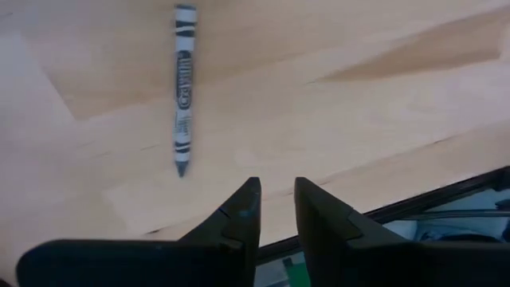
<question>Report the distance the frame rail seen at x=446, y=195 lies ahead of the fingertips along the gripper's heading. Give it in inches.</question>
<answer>4</answer>
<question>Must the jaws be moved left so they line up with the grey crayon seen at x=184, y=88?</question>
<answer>Yes</answer>
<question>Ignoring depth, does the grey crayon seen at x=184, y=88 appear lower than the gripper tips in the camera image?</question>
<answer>No</answer>
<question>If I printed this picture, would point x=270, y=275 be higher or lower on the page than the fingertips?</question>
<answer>Lower</answer>
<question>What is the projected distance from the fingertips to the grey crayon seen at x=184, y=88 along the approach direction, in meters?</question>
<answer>0.03</answer>
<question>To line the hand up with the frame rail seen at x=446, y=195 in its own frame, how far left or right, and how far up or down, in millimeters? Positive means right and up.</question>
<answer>(151, -59)</answer>
